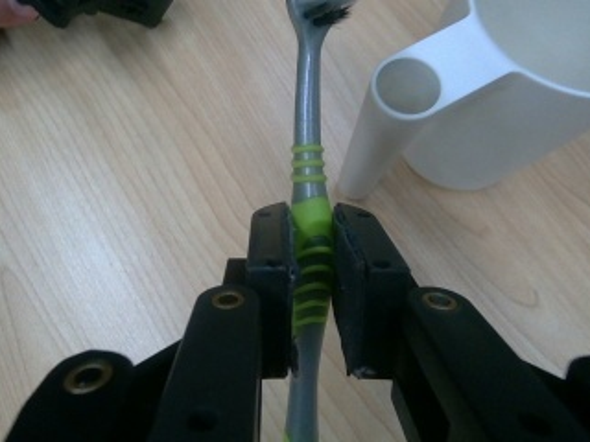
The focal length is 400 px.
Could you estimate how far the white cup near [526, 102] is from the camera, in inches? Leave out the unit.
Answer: 5.3
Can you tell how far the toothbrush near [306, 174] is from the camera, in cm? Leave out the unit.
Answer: 10.1
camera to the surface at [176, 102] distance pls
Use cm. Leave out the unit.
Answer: 22.5
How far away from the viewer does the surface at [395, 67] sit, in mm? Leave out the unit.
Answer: 126
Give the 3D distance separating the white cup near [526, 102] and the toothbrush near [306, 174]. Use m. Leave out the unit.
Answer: 0.084
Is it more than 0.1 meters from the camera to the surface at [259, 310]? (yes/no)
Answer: no
